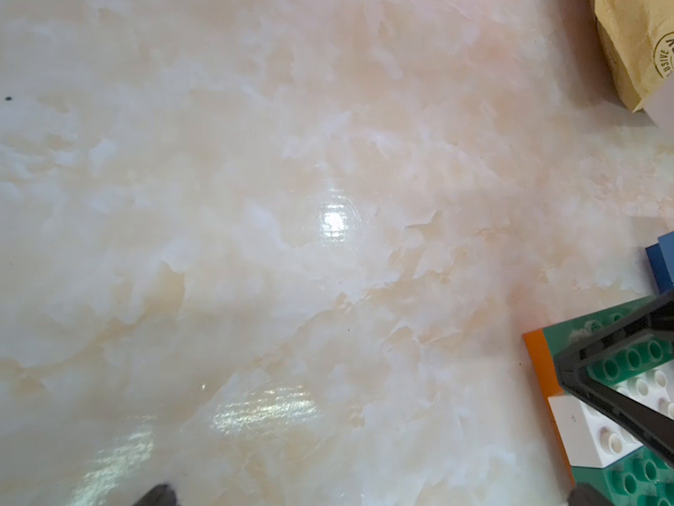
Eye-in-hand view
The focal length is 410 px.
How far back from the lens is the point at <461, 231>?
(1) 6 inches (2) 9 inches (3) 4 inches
2

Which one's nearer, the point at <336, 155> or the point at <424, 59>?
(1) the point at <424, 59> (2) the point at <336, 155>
2

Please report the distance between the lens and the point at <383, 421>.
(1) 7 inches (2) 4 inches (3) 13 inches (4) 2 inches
1

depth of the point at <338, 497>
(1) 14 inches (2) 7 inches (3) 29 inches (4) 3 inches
2

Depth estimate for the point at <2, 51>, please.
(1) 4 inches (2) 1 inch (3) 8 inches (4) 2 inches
3

